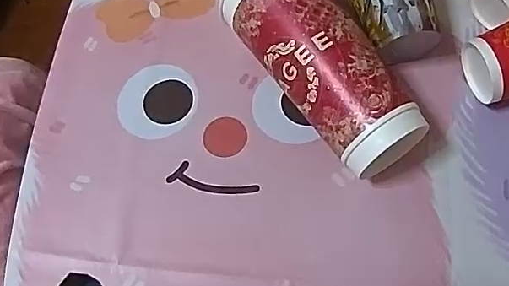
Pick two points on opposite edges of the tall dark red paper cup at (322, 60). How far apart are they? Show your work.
True size ≈ 7.2 cm
Edge pixels: (284, 90), (362, 31)
Apparent size = sqrt((362 - 284)^2 + (90 - 31)^2) = 98 px
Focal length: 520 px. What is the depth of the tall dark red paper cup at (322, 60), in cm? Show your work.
Distance from the camera = focal length * true size / apparent size = 520 * 7.2 / 98 = 38.2 cm
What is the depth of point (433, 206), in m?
0.394
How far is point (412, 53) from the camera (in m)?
0.439
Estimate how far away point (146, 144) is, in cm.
41.0
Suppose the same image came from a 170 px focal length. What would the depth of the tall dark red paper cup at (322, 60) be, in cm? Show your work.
Distance from the camera = focal length * true size / apparent size = 170 * 7.2 / 98 = 12.5 cm
